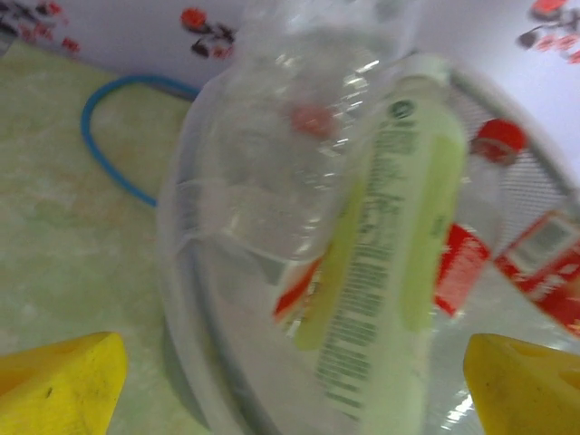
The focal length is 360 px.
Question: How far does the camera sit from the green bottle @ (390, 272)? Tell me briefly.
Answer: Roughly 15.6 centimetres.

Question: does pixel (463, 272) sit closer to the lens than pixel (203, 175) does
Answer: no

Question: Need the farther of pixel (315, 364) and pixel (158, 323) from the camera. Tell me briefly.
Answer: Pixel (158, 323).

Question: If I drew a straight line from pixel (100, 92) to the green bottle @ (390, 272), how long would it be? Tell me briefly.
Answer: About 43.9 centimetres apart.

Question: As seen in the photo, which lies farther from the camera: pixel (314, 352) or pixel (525, 101)? Answer in a sentence.
Answer: I'd go with pixel (525, 101).

Question: depth of pixel (100, 92)
Answer in a sentence.
Answer: Its depth is about 44.2 centimetres.

